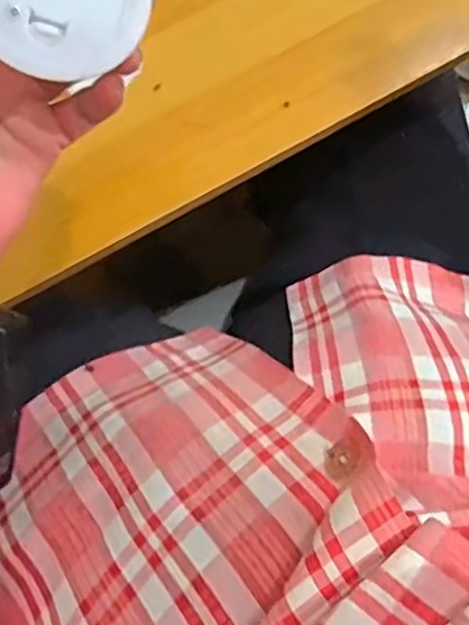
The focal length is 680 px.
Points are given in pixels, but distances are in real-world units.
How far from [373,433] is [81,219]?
0.672ft

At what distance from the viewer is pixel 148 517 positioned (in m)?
0.269

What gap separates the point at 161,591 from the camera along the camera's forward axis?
254mm

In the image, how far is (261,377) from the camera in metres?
0.300

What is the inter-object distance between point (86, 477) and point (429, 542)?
148mm

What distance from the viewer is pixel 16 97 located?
288mm

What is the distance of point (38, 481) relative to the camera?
0.314 metres

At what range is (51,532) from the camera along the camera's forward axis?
0.962ft

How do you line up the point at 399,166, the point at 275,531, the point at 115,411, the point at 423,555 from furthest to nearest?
1. the point at 399,166
2. the point at 115,411
3. the point at 275,531
4. the point at 423,555

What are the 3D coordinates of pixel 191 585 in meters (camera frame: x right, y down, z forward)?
(-0.014, 0.094, 0.250)

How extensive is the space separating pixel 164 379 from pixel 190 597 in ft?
0.346

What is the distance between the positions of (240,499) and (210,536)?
16mm

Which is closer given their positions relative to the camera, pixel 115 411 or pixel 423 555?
pixel 423 555

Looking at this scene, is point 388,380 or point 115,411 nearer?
point 388,380

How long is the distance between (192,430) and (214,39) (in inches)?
9.02

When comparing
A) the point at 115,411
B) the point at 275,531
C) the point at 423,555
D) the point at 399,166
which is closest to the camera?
the point at 423,555

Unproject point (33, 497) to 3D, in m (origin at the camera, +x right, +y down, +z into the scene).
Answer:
(-0.086, 0.079, 0.309)

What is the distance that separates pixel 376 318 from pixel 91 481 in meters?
0.142

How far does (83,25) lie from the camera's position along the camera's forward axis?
252 millimetres

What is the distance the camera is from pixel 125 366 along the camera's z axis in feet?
1.153

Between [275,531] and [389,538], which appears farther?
[275,531]

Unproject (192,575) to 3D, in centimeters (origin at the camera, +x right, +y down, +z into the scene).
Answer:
(-1.4, 9.2, 25.1)

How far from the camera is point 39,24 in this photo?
0.248m
